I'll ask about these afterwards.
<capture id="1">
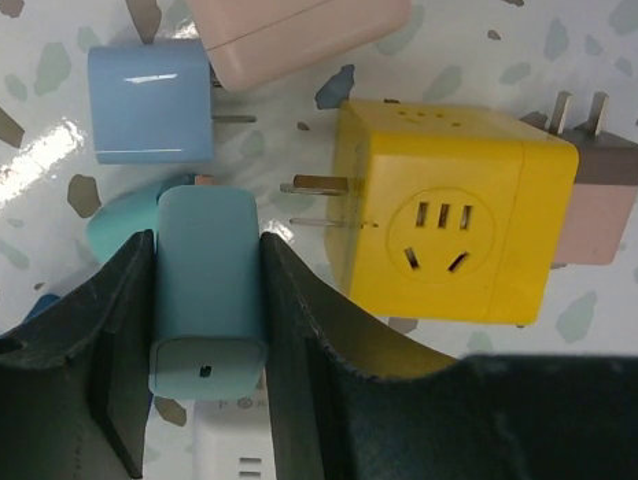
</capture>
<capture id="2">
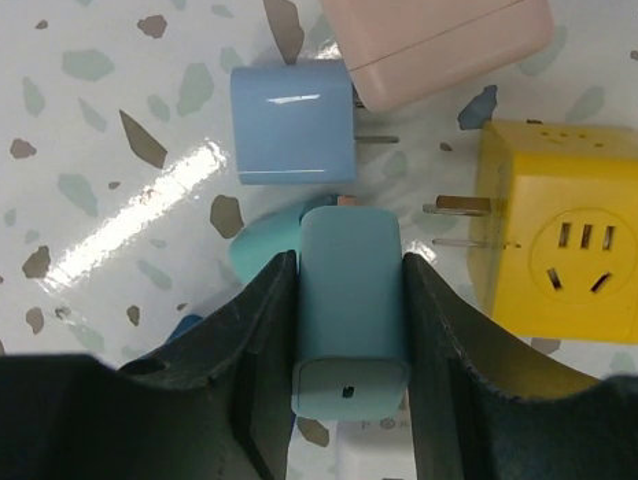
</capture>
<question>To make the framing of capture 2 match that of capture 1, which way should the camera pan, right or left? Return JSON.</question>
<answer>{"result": "right"}</answer>
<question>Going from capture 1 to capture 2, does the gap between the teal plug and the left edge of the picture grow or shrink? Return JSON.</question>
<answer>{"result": "grow"}</answer>
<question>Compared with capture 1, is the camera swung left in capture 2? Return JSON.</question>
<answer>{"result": "yes"}</answer>
